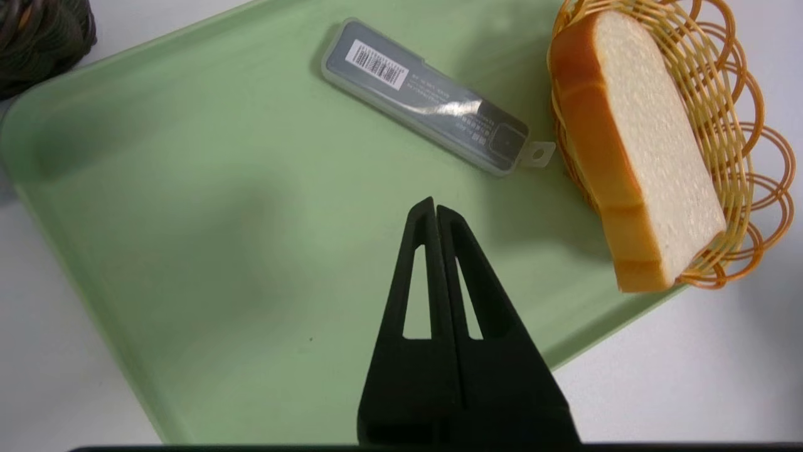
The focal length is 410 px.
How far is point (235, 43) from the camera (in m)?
0.225
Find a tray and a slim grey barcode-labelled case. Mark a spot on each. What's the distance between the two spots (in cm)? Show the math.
Tray: at (188, 250), depth ≈ 22.2 cm
Slim grey barcode-labelled case: at (433, 104), depth ≈ 23.2 cm
Offset in the image plane ≈ 15.9 cm
Depth offset = 23.2 − 22.2 = 1.0 cm
Total distance = √(offset in the image plane² + depth offset²) = √(15.9² + 1.0²) = 15.9 cm
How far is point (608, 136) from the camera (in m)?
0.178
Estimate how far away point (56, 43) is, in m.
0.172
